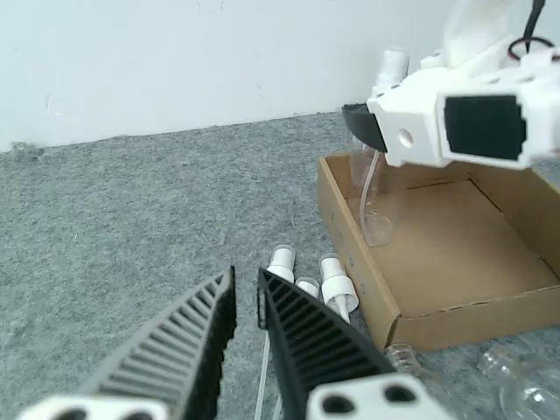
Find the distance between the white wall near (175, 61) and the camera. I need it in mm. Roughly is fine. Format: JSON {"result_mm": 532}
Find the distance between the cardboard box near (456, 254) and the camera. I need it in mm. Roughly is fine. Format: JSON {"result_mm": 378}
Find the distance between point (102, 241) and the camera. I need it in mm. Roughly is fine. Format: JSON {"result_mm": 398}
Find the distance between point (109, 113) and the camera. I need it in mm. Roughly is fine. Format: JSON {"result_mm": 560}
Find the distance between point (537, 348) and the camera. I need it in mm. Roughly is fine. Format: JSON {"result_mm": 283}
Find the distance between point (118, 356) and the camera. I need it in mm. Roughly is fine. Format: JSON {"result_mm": 89}
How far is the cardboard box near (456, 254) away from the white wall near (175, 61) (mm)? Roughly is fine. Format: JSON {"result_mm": 421}
